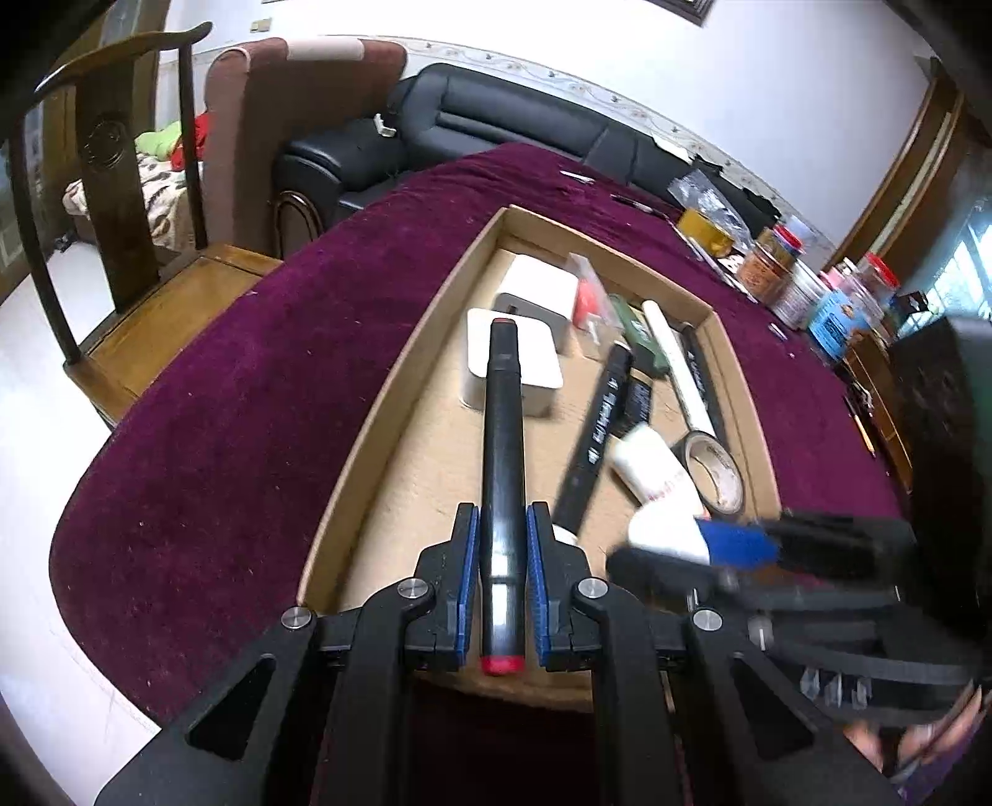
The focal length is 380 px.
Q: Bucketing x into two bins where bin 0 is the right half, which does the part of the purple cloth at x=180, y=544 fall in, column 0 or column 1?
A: Column 1
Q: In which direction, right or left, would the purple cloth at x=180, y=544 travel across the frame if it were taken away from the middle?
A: Left
